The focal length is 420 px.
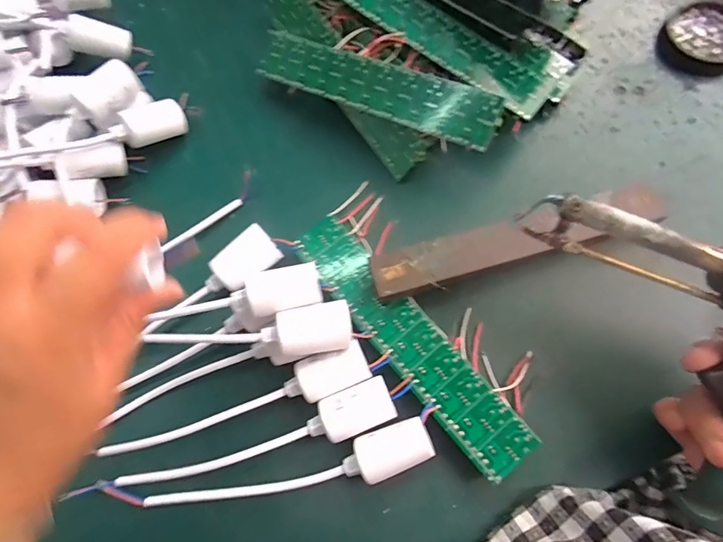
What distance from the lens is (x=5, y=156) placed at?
31.0cm

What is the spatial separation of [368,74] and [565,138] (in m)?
0.166

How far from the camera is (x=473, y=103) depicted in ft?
0.909

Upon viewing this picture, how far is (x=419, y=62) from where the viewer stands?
31.6cm

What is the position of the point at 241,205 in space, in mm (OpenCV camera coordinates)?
(-95, -52, 333)

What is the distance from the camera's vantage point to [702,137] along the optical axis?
32.1 cm

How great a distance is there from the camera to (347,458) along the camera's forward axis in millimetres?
260

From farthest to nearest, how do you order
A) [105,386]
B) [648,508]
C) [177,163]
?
[177,163] > [648,508] > [105,386]

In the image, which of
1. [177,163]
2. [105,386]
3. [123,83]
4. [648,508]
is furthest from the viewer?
[177,163]

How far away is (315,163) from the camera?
1.140ft

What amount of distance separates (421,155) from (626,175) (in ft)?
0.527

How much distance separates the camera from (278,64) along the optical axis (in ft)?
1.124

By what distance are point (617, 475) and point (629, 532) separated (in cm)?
6.0

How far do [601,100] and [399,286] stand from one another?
0.233 meters

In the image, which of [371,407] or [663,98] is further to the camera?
[663,98]

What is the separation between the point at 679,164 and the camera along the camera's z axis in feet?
1.038

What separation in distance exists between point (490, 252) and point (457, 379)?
86mm

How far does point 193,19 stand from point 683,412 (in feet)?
1.588

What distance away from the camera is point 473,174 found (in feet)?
1.147

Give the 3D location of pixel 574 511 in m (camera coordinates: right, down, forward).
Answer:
(0.117, 0.132, 0.231)

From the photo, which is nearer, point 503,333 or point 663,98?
point 503,333

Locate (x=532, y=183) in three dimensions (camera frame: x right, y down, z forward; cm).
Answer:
(14.0, -7.2, 34.5)

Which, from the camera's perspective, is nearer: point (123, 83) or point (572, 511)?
point (572, 511)
